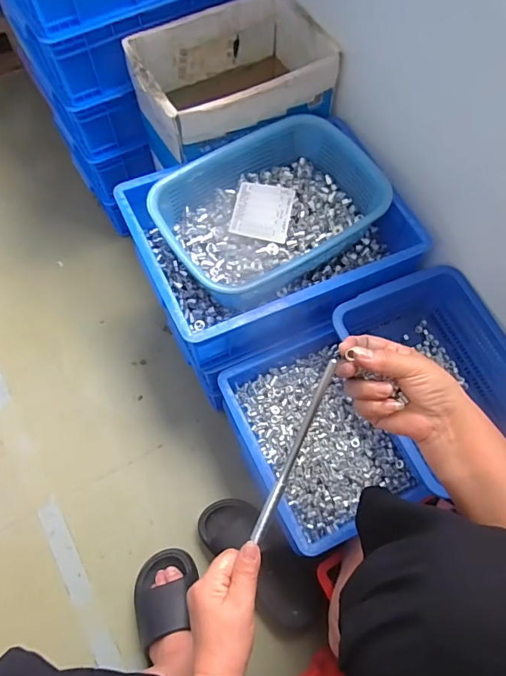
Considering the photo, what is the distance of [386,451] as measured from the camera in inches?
25.26

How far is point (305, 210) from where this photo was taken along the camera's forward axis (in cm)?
75.0

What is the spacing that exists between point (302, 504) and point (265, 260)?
37.2cm

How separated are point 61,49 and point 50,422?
624mm

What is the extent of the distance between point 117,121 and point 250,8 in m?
0.300

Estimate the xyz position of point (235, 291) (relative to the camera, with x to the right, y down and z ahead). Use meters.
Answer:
(-0.024, -0.061, 0.644)

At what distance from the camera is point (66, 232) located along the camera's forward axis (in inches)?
42.79

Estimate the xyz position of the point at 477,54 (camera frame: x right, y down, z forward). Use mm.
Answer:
(275, -337, 577)

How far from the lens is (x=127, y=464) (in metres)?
0.815

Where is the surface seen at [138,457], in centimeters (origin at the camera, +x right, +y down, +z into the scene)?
(-22.0, 23.4, 81.9)

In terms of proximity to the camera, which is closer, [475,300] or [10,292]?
[475,300]

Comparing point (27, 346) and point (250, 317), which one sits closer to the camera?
point (250, 317)

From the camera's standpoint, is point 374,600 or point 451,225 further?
point 451,225

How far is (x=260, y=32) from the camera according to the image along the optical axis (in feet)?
2.854

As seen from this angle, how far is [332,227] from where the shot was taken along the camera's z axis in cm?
73.2

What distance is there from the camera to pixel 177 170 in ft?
2.383

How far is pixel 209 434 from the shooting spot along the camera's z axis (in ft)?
2.708

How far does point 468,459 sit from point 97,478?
0.665m

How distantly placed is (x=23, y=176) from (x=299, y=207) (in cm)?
77.8

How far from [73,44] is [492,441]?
32.02 inches

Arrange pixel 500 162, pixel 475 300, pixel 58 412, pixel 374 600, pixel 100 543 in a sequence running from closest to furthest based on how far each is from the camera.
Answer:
1. pixel 374 600
2. pixel 500 162
3. pixel 475 300
4. pixel 100 543
5. pixel 58 412

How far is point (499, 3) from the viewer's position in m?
0.534

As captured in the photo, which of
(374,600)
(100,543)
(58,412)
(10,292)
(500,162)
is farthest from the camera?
(10,292)
